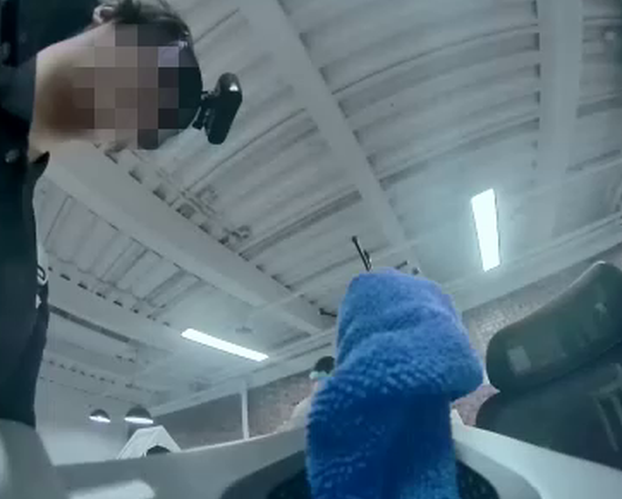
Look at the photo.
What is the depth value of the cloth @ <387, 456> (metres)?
Depth: 0.05 meters.

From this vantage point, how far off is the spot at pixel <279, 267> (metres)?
Approximately 2.79 meters.

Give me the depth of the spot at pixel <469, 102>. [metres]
It's roughly 1.53 meters from the lens.

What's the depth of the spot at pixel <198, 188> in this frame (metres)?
Somewhere near 2.09 meters.

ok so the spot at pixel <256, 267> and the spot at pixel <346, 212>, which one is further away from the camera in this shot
That's the spot at pixel <256, 267>.

